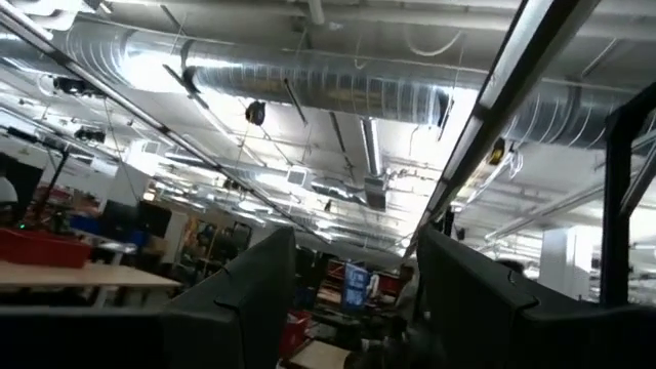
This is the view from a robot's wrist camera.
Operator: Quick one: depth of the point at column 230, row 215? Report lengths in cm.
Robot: About 566.6 centimeters from the camera.
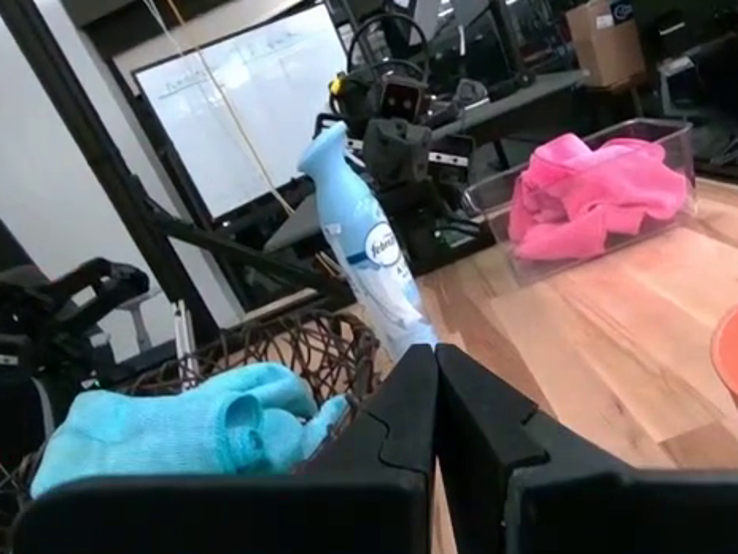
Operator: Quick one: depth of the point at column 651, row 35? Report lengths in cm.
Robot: About 214.4 centimeters from the camera.
